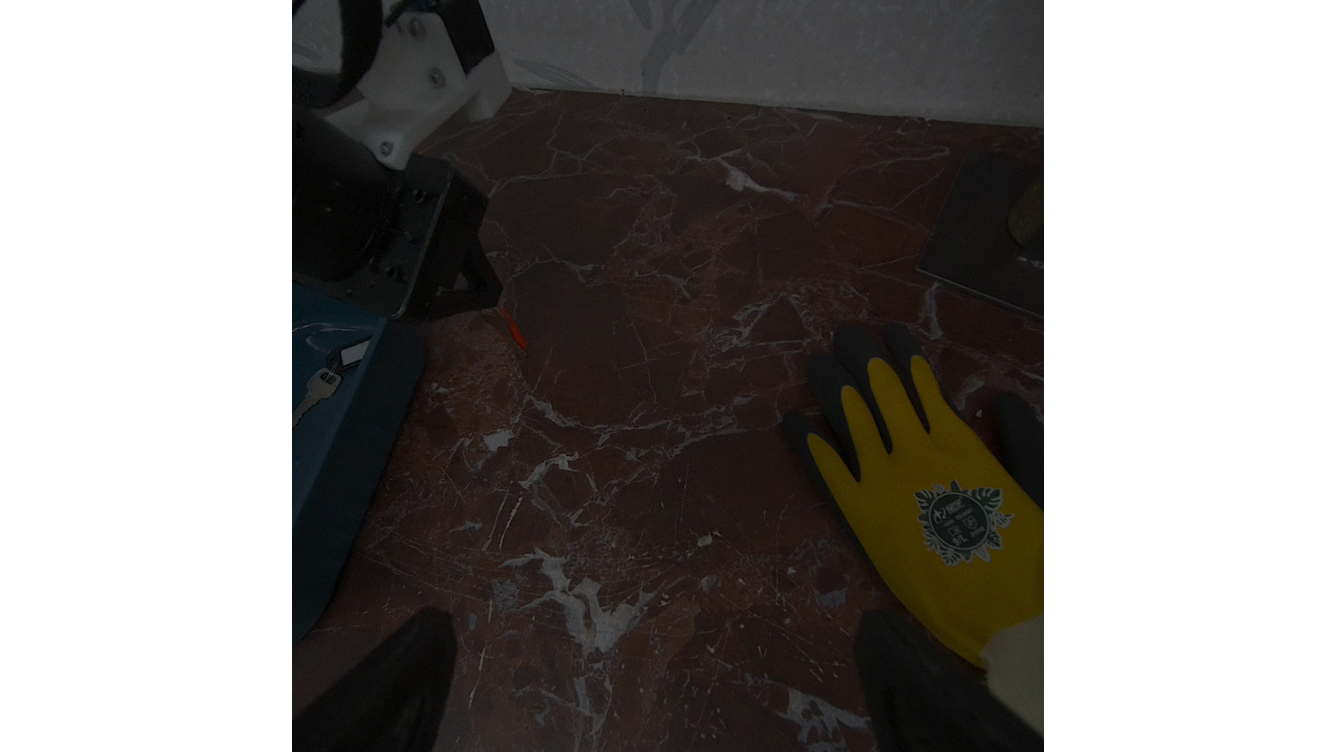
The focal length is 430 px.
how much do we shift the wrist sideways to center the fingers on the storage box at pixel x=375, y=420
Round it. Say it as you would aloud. Left by eighteen centimetres
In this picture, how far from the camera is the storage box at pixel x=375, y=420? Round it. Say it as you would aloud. Twenty-eight centimetres
